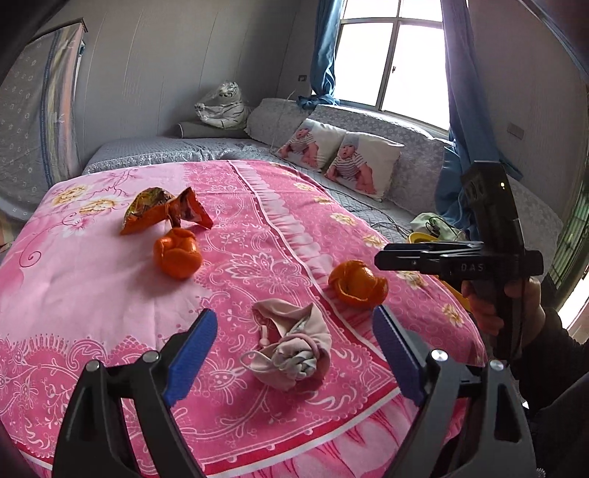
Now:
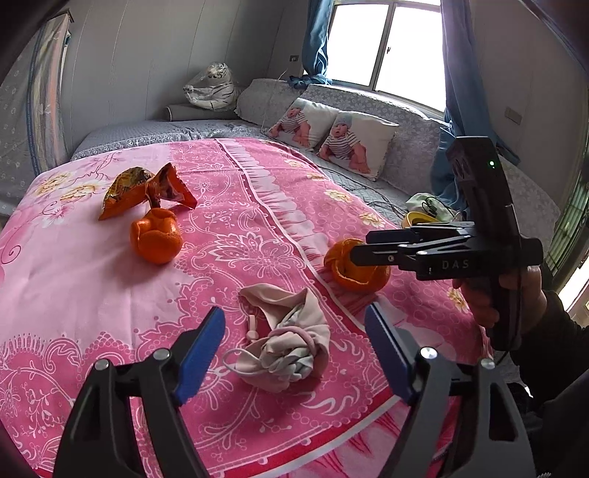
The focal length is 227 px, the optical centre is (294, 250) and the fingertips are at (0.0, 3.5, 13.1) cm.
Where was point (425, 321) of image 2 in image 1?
[420, 333]
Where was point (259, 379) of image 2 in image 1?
[271, 376]
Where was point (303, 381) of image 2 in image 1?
[307, 381]
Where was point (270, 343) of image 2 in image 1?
[280, 346]
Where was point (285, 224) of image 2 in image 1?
[294, 246]
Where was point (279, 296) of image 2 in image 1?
[288, 309]
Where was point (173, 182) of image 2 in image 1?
[192, 204]
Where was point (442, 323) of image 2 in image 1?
[435, 336]
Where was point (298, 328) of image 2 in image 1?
[305, 335]
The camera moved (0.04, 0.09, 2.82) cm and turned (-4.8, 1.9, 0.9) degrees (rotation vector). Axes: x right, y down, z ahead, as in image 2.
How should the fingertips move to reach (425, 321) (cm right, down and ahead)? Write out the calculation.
In image 1: (420, 333)
Lens distortion: significant, but it mostly cancels in the depth
Without the rotation = (420, 333) rotated by (4.8, -1.9, -0.9) degrees = (408, 309)
Parallax in x = 408 - 425 = -17 px
Pixels from centre = 408 - 294 = 114 px
Depth = (focal length · move right - pixels from centre · move ahead) / parallax = (227 · 0.04 - 114 · 2.82) / (-17) = (9.08 - 321.48) / (-17) = -312.4 / (-17) = 18.4 cm
Right of the camera ≈ 12.6 cm
Down from the camera ≈ 6.8 cm
From the fingertips = (right, down, depth) - fingertips = (12.6, 6.8, 18.4) - (0.0, 3.5, 13.1) = (12.6, 3.3, 5.3) cm
Between the fingers? no
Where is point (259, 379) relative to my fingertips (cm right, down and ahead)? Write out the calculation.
In image 1: (271, 376)
Lens distortion: significant, but it mostly cancels in the depth
Without the rotation = (271, 376) rotated by (4.8, -1.9, -0.9) degrees = (266, 353)
Parallax in y = 353 - 379 = -26 px
Pixels from centre = 353 - 250 = 103 px
Depth = (focal length · move down - pixels from centre · move ahead) / parallax = (227 · 0.09 - 103 · 2.82) / (-26) = (20.43 - 290.46) / (-26) = -270.03 / (-26) = 10.4 cm
Right of the camera ≈ -1.8 cm
Down from the camera ≈ 6.8 cm
From the fingertips = (right, down, depth) - fingertips = (-1.8, 6.8, 10.4) - (0.0, 3.5, 13.1) = (-1.8, 3.3, -2.7) cm
Between the fingers? no
